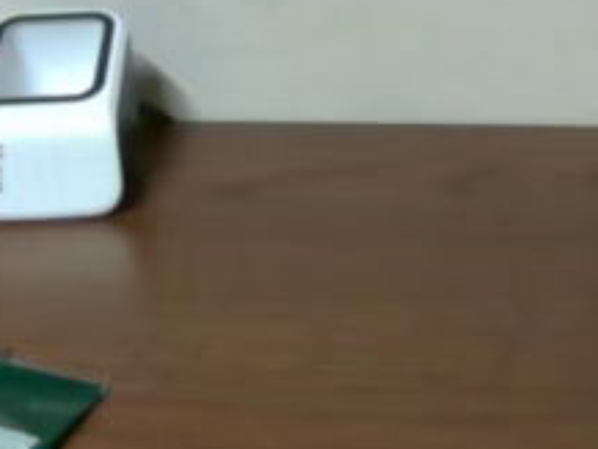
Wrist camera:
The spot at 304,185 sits 535 mm from the camera.
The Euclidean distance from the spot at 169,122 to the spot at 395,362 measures 309 mm.
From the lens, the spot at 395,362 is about 382 mm away.
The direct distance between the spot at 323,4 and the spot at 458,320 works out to 259 mm.
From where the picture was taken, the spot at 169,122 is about 630 mm away.
